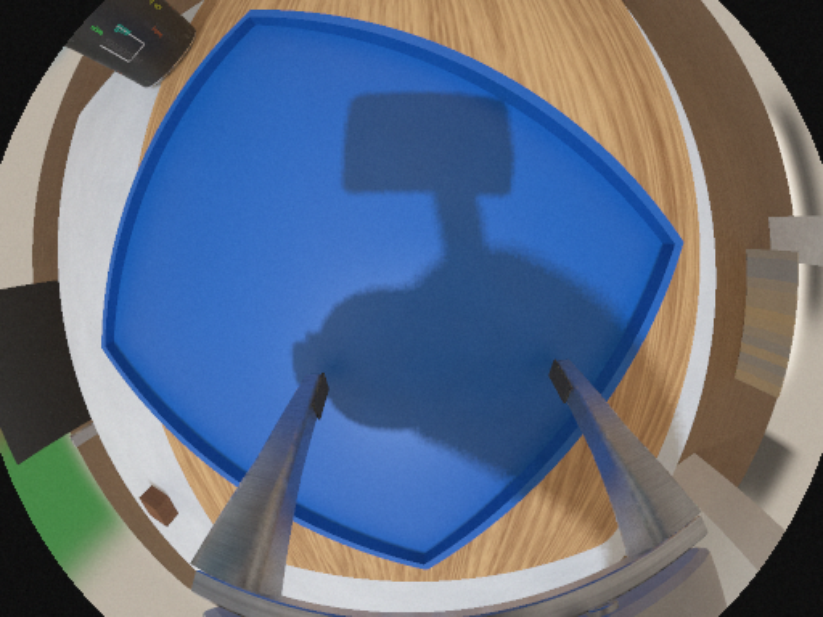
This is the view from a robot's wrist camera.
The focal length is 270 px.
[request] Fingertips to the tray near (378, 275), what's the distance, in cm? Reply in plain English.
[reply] Measured from the fingertips, the tray near (378, 275) is 4.1 cm away.
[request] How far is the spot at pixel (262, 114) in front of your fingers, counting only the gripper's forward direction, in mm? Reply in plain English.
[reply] The fingertips would draw level with the spot at pixel (262, 114) after a forward move of 45 mm.
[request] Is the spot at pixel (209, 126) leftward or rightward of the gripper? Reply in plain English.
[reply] The lateral correction needed for the spot at pixel (209, 126) is to the left.
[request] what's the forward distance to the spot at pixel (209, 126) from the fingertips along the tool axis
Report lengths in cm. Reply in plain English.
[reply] Only counting the approach direction, the spot at pixel (209, 126) is forward of the fingertip plane by 4.7 cm.
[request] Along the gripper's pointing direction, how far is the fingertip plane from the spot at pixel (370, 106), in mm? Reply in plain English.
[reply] The along-axis distance from the fingertips to the spot at pixel (370, 106) works out to 41 mm.
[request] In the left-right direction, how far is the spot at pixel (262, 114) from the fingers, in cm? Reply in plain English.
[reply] The horizontal offset in the image from the tool tip to the spot at pixel (262, 114) is 7.2 cm to the left.
